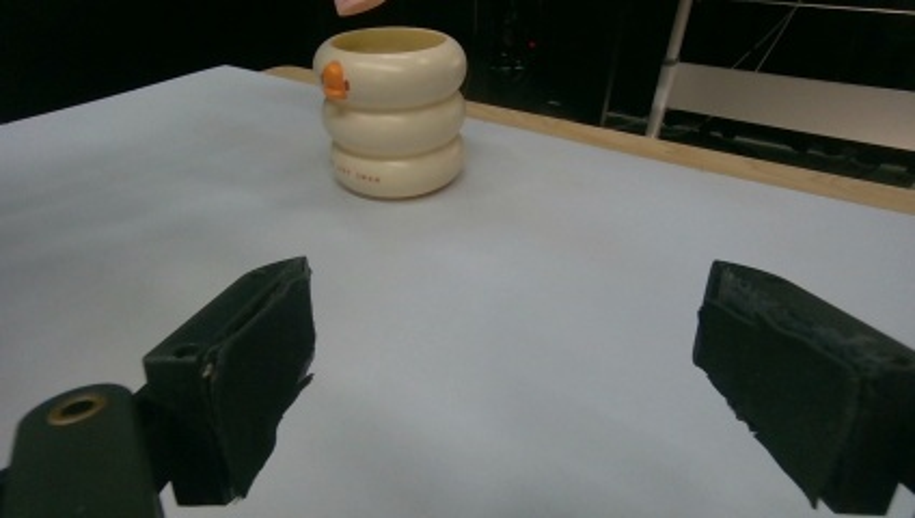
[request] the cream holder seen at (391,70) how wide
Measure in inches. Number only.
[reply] 3.7
